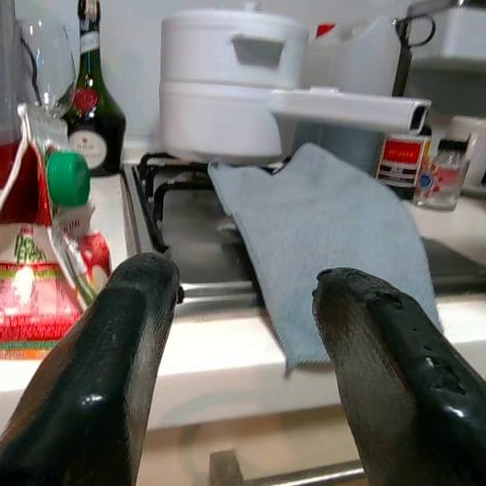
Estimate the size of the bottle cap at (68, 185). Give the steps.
Physical span ≈ 2.6 cm
Edge pixels: (68, 152), (68, 207)
Apparent span = 207 − 152 = 55 px
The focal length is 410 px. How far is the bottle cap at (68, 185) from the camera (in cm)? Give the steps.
Depth = focal length × physical span / apparent span = 410 × 2.6 / 55 = 19.4 cm
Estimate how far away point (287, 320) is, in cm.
23.1
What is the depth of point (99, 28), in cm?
57.2
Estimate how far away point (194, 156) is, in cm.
50.6
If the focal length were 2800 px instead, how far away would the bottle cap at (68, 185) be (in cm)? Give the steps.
Depth = focal length × physical span / apparent span = 2800 × 2.6 / 55 = 132.4 cm
